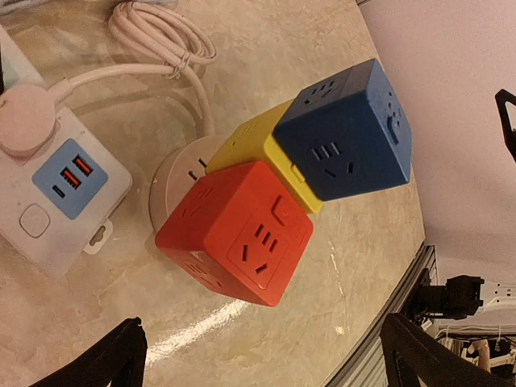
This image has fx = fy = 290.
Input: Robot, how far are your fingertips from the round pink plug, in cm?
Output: 14.9
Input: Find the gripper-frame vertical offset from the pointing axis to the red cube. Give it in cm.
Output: up 1.2
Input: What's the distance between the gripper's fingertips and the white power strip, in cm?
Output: 12.2
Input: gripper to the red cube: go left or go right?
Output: left
